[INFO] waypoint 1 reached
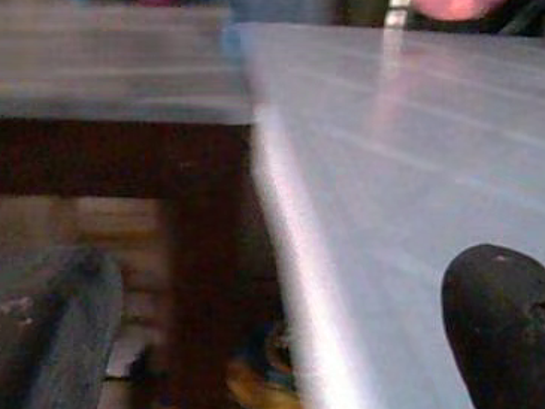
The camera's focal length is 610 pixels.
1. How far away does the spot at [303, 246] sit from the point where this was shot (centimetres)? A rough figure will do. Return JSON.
{"result_cm": 29}
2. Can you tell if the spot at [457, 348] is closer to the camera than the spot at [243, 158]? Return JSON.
{"result": true}
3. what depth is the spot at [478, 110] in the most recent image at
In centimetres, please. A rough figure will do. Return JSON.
{"result_cm": 48}
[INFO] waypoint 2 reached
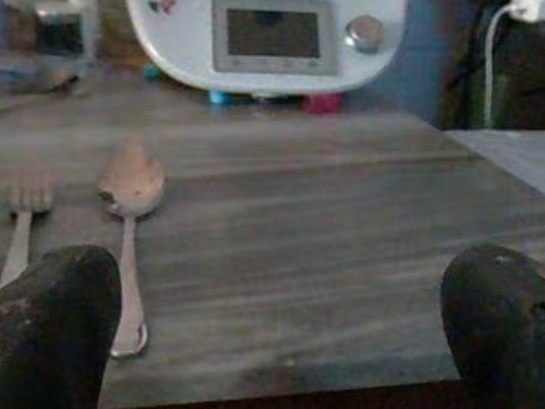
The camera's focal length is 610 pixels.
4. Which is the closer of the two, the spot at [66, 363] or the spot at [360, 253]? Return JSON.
{"result": "spot at [66, 363]"}
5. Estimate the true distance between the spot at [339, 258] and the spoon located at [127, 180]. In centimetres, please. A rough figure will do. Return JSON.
{"result_cm": 14}
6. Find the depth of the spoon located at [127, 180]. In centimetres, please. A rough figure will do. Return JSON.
{"result_cm": 38}
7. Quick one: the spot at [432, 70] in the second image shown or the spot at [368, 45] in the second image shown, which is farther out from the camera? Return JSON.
{"result": "spot at [432, 70] in the second image shown"}
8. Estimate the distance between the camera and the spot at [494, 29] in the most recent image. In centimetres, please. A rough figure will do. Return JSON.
{"result_cm": 75}
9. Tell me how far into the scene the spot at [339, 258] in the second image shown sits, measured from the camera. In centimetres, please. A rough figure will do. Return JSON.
{"result_cm": 35}
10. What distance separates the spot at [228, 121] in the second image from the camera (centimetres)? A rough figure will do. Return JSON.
{"result_cm": 57}
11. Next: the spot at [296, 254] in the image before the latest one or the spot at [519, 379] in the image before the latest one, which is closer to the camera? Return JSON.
{"result": "spot at [519, 379] in the image before the latest one"}
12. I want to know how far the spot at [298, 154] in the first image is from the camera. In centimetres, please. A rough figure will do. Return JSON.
{"result_cm": 37}
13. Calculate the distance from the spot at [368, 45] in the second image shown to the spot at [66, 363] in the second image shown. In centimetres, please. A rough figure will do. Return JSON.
{"result_cm": 58}
